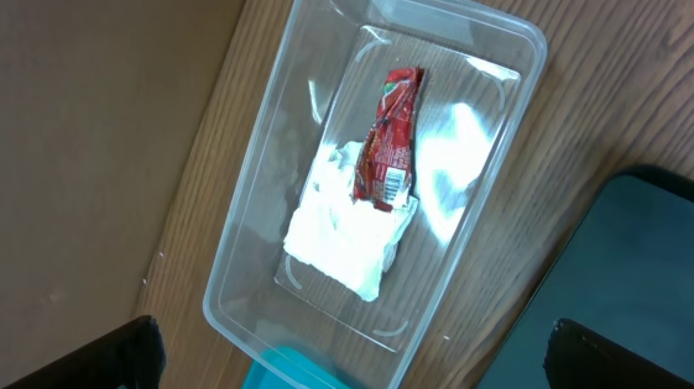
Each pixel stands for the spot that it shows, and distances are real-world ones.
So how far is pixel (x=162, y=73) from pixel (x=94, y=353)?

38.6 cm

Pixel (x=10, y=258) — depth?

36.1 cm

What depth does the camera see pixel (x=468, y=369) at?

37.7 cm

